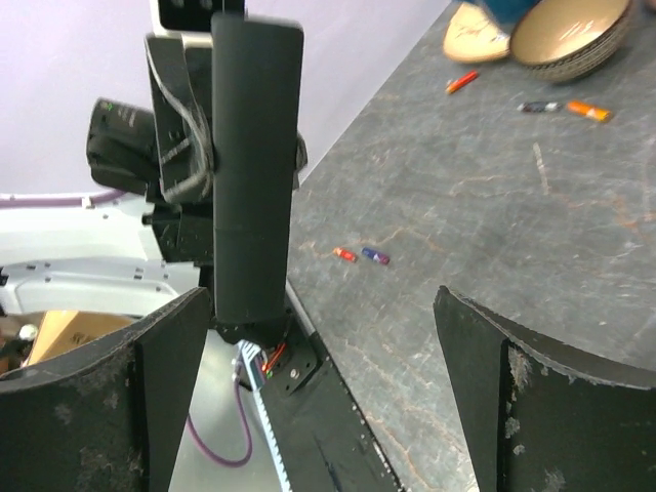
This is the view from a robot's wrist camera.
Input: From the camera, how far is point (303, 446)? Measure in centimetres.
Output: Estimated at 44.9 centimetres.
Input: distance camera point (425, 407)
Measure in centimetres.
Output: Point (425, 407) sits about 37.5 centimetres away.
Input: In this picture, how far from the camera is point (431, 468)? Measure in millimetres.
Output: About 346 millimetres from the camera.
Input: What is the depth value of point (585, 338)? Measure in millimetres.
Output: 311 millimetres from the camera.
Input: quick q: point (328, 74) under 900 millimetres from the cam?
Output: yes
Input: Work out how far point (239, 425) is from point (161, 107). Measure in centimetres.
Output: Approximately 44.5 centimetres.
